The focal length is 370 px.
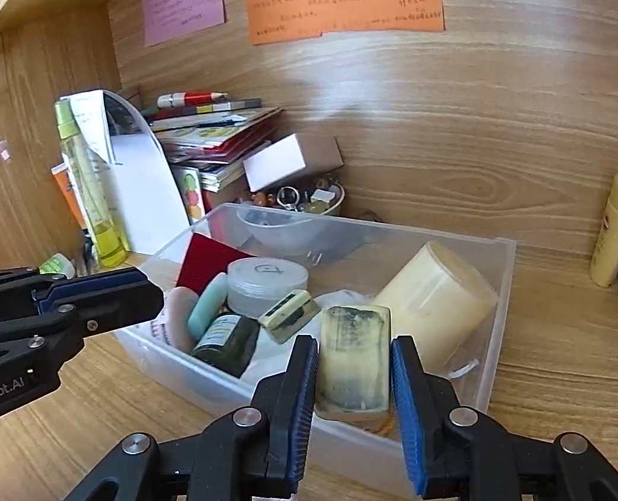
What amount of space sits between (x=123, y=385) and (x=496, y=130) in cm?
39.4

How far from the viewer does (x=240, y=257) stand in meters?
0.338

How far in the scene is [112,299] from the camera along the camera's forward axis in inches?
5.78

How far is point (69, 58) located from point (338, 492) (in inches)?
23.09

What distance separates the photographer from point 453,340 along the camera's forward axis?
18.2 cm

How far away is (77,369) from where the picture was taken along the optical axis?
0.935ft

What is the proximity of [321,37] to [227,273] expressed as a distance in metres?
0.245

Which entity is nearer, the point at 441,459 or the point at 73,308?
the point at 441,459

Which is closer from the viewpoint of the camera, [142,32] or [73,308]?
[73,308]

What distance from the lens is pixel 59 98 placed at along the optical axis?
395 mm

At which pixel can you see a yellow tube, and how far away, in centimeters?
[615,232], 22.9 centimeters

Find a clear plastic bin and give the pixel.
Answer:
(499,315)

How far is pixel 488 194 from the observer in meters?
0.325

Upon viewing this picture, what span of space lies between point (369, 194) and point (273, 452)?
0.345 metres

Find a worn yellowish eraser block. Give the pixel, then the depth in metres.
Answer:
(355,368), 0.115 metres

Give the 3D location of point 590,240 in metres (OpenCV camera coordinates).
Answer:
(0.278, -0.012, 0.288)

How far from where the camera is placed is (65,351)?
0.111 metres

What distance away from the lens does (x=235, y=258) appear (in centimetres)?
33.2

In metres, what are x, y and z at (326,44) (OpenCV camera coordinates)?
(0.012, -0.205, 0.325)

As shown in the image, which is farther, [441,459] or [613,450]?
[613,450]
